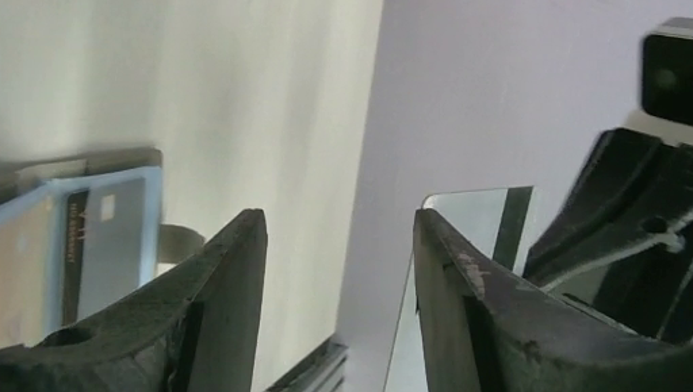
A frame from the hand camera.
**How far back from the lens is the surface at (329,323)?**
71.6 cm.

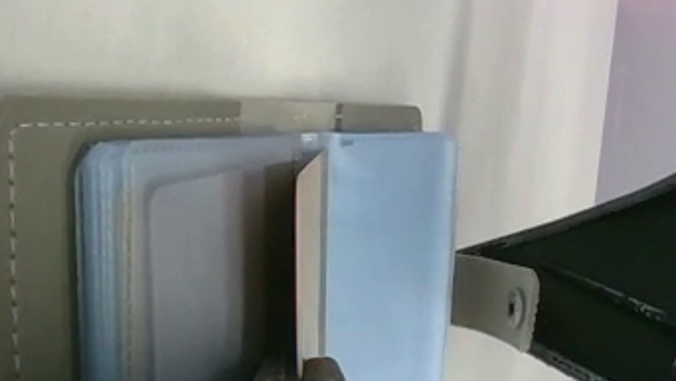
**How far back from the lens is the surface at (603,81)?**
63.6 cm.

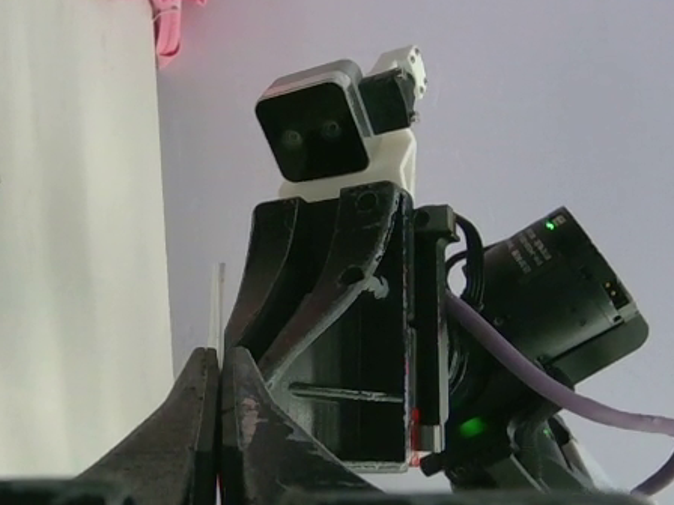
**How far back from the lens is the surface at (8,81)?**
37.6 cm.

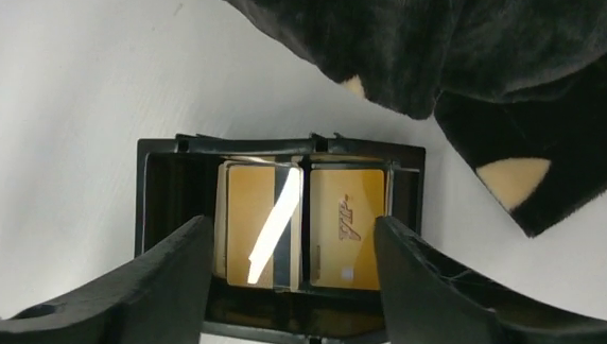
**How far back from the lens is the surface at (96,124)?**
39.8 cm.

